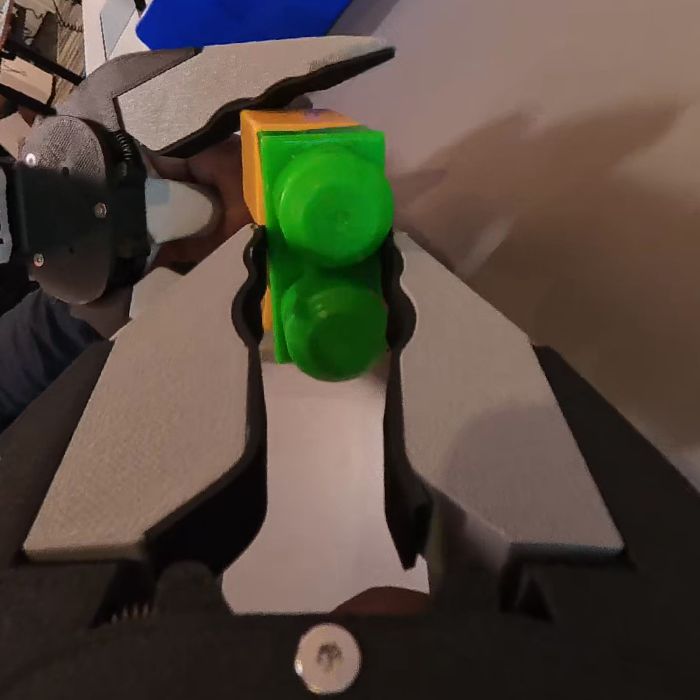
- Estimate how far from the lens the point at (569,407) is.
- That's 85 millimetres.
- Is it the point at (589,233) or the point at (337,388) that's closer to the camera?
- The point at (589,233) is nearer the lens.
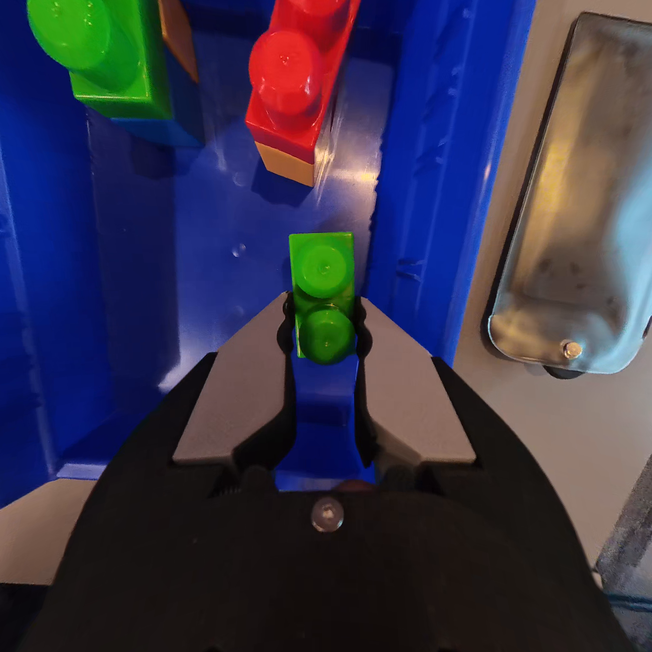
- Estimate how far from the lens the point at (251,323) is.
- That's 113 millimetres.
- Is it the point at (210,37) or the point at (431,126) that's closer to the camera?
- The point at (431,126) is nearer the lens.
